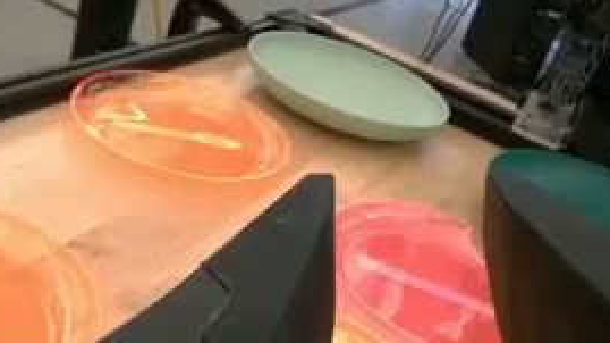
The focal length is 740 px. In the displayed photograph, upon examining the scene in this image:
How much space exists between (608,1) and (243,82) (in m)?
0.32

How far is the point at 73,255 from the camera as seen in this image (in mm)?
389

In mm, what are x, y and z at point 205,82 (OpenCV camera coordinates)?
(-85, -77, 634)

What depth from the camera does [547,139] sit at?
739 mm

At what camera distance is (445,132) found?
732 mm

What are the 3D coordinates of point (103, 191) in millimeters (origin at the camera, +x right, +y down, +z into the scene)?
(-121, 11, 451)

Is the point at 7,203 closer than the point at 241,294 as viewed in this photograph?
No

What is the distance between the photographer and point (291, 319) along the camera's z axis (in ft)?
0.23

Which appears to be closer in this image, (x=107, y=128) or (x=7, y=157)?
(x=7, y=157)

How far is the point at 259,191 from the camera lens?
1.675ft

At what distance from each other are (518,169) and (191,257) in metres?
0.30

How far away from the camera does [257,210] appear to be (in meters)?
0.49

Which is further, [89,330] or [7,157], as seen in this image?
[7,157]

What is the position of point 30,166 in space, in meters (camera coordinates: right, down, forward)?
(-0.163, -0.004, 0.448)

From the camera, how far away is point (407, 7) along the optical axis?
4673 millimetres

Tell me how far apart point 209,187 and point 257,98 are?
17.4cm

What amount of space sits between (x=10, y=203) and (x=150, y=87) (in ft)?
0.65

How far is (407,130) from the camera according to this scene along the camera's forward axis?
63.5 cm

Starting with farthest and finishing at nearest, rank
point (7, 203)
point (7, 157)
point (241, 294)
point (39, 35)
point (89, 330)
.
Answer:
point (39, 35) → point (7, 157) → point (7, 203) → point (89, 330) → point (241, 294)

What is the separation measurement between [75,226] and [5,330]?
91mm

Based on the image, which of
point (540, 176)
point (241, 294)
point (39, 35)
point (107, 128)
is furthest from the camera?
point (39, 35)

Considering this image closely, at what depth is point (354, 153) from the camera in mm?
621

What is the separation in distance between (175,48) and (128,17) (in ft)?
4.10
